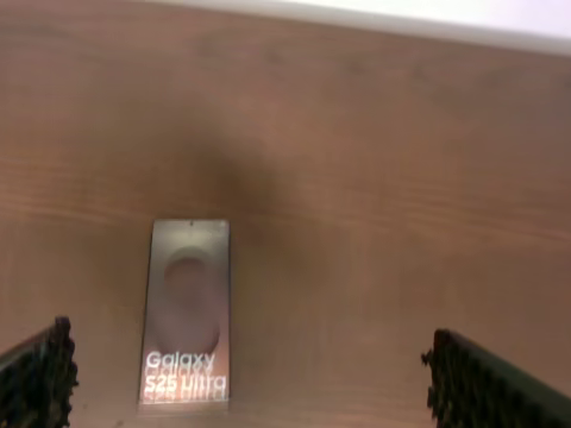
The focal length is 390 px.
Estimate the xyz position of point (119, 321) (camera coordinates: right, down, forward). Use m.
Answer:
(-0.147, 0.095, 0.333)

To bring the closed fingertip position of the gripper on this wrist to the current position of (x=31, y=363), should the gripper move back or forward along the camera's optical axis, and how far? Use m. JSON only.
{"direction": "back", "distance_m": 0.026}

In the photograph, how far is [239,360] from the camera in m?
0.34

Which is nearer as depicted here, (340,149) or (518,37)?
(340,149)

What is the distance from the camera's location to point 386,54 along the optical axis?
53.7cm

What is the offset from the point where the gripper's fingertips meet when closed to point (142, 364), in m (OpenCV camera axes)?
(-0.115, 0.094, 0.224)

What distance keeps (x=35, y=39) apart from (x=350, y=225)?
423 mm

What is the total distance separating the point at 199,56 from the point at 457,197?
0.35m

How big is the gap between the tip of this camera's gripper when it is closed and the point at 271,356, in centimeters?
27.0

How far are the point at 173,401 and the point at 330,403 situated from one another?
0.445ft

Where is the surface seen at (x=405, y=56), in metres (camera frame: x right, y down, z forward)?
(0.164, -0.217, 0.542)

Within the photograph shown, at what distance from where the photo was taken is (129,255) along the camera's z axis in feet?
1.17

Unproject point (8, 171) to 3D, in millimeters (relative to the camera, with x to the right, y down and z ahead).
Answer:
(-275, -42, 365)

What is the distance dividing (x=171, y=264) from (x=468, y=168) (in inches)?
14.39

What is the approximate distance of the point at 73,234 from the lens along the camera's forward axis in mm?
354

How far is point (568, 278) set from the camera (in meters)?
0.44

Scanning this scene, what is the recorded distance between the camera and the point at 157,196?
387 mm

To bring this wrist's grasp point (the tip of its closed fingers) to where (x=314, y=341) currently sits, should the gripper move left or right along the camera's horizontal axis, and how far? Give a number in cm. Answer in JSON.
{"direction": "right", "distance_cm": 3.3}

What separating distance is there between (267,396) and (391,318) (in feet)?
0.47

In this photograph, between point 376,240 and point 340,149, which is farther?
point 340,149

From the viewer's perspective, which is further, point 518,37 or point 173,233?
point 518,37

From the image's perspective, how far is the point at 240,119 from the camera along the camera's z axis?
0.45 meters

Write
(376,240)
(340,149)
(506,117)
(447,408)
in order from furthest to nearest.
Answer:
(506,117), (340,149), (376,240), (447,408)

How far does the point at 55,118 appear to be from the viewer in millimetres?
399

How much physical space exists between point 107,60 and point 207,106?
0.13 m

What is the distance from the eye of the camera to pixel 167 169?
401 millimetres

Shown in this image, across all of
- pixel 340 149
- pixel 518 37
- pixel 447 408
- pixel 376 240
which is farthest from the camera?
pixel 518 37
